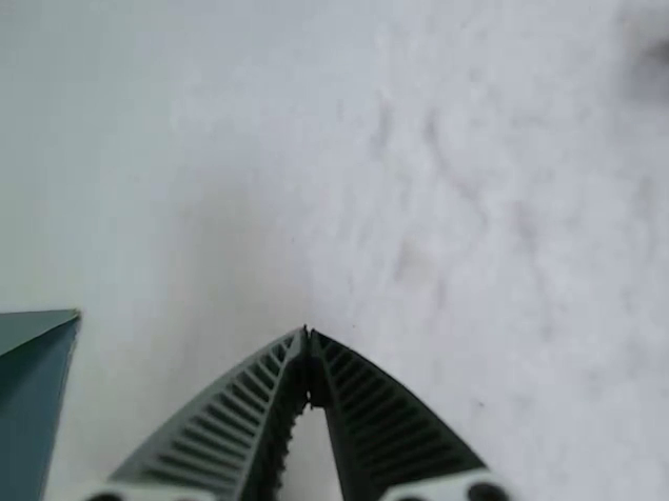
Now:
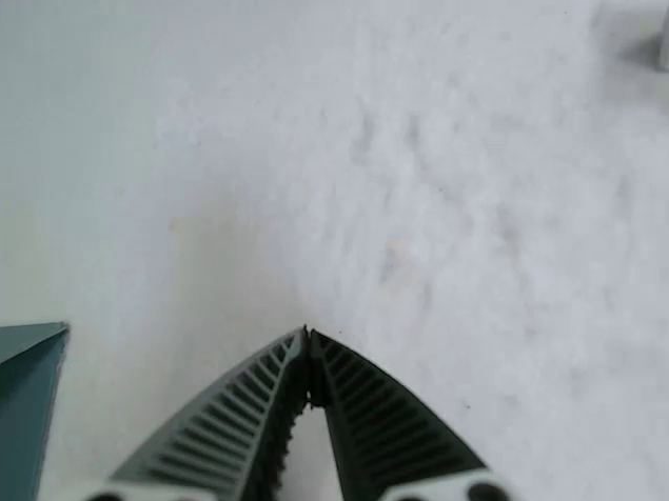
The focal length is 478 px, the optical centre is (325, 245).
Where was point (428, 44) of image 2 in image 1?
[448, 41]
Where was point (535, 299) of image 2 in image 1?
[552, 298]
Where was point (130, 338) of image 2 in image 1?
[142, 327]
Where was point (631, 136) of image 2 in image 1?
[653, 136]
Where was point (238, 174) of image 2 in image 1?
[254, 167]
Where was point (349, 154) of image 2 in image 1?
[366, 149]
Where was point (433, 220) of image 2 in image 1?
[449, 217]
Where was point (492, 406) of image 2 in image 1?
[505, 406]
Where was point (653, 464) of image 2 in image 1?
out of view
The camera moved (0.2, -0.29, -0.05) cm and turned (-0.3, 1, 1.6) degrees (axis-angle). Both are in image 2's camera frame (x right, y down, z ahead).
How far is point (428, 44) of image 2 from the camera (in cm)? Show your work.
In image 1: (448, 41)
Lens distortion: small
With the camera's turn undone = (448, 41) rotated by (0.3, -1, -1.6) degrees = (434, 36)
Parallax in y = 36 - 44 = -8 px, too small to triangulate
Depth by eye ≈ 16.8 cm
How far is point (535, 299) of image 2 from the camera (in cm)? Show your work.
In image 1: (552, 298)
Lens distortion: small
With the camera's turn undone = (552, 298) rotated by (0.3, -1, -1.6) degrees = (543, 289)
Parallax in y = 289 - 299 = -10 px
Pixels from centre = 289 - 245 = 44 px
Depth = (focal length × move down - pixels from centre × move ahead) / parallax = (478 × (-0.29) - 44 × (-0.05)) / (-10) = (-138.62 - (-2.2)) / (-10) = -136.42 / (-10) = 13.6 cm
